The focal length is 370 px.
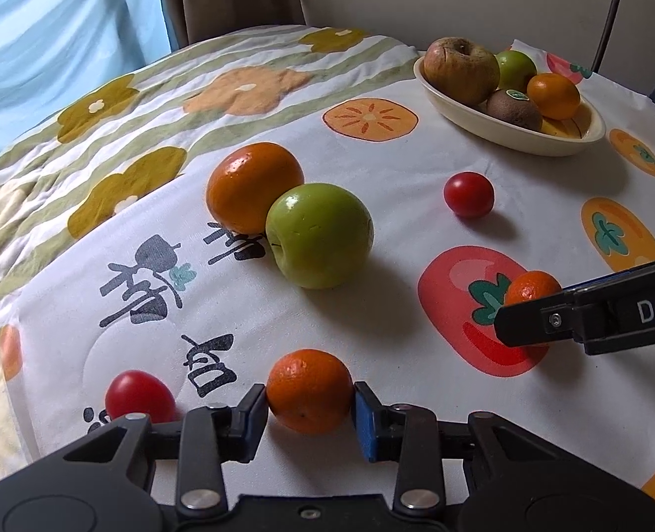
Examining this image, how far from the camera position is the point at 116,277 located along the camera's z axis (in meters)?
0.223

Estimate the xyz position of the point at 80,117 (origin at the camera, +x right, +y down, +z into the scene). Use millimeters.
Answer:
(-692, -452, 830)

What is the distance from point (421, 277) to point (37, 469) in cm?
20.0

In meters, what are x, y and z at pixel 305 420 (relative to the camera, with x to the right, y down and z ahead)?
(-0.008, 0.060, 0.135)

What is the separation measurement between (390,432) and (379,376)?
76 mm

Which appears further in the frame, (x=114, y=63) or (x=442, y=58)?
(x=114, y=63)

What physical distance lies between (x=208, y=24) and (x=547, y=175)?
4.623 ft

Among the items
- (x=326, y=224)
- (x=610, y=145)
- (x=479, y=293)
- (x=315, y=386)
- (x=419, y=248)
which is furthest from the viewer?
(x=610, y=145)

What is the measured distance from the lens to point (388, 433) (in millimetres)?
99

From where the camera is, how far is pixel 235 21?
1.234 metres

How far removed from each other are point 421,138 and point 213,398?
10.22 inches

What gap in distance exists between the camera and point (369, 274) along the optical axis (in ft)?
0.701

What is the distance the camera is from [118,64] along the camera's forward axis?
1159 mm

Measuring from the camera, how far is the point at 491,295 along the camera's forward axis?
20.1cm

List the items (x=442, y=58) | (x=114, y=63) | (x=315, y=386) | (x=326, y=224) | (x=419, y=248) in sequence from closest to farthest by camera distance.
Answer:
(x=315, y=386)
(x=326, y=224)
(x=419, y=248)
(x=442, y=58)
(x=114, y=63)

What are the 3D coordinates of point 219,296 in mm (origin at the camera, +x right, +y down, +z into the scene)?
(-63, 17, 209)

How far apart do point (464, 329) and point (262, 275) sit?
119 mm

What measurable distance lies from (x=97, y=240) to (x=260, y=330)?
6.41 inches

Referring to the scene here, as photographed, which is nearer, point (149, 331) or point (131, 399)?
point (131, 399)

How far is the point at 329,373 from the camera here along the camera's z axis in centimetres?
13.6

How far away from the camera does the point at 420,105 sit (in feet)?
1.121

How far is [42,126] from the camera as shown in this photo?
2.739 feet

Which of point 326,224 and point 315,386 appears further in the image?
point 326,224
